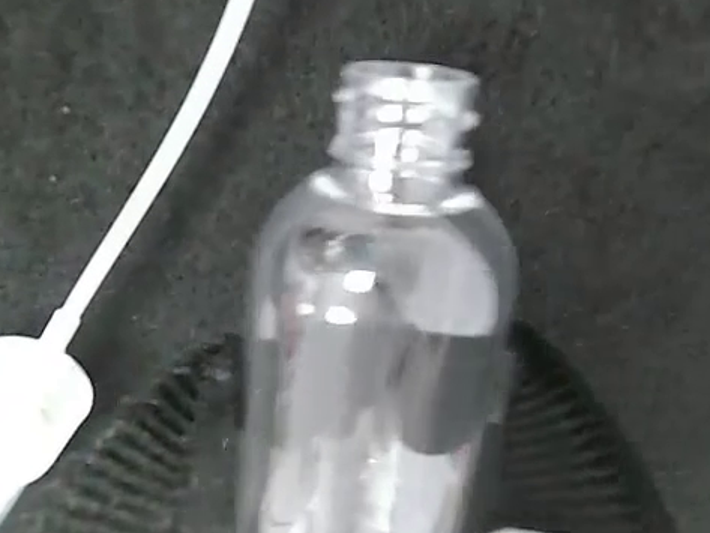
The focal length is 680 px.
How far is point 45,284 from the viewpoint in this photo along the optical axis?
0.401ft

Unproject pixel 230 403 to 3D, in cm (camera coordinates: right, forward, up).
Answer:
(-2.1, 11.3, -2.3)

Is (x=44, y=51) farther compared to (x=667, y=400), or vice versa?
(x=667, y=400)

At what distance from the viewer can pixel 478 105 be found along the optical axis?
116 millimetres

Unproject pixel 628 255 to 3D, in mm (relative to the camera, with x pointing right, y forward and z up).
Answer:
(51, 130, 2)

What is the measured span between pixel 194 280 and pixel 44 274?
1.06 inches

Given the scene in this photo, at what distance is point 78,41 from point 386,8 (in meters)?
0.049

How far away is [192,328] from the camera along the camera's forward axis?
0.421 ft

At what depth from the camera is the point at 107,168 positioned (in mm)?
115

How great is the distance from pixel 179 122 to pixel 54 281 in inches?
1.51

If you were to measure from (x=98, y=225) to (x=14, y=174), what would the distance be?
0.052ft

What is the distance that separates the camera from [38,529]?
85mm

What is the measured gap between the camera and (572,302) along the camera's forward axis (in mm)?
133

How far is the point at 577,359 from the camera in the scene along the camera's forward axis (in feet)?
0.456

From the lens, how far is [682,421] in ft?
0.486

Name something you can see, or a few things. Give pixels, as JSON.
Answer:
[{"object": "clear held bottle", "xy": [379, 242]}]
